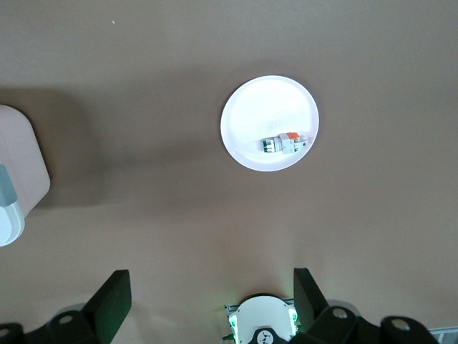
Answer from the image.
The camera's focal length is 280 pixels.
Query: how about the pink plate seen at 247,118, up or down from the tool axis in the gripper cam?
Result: up
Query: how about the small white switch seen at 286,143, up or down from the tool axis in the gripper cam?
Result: up
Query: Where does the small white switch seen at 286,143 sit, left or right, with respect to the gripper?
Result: right
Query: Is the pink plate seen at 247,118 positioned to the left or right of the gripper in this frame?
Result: right
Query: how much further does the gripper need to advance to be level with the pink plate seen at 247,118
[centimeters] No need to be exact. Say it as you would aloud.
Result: thirty-eight centimetres
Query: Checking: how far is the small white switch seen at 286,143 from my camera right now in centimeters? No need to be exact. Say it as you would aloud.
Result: fifty-two centimetres
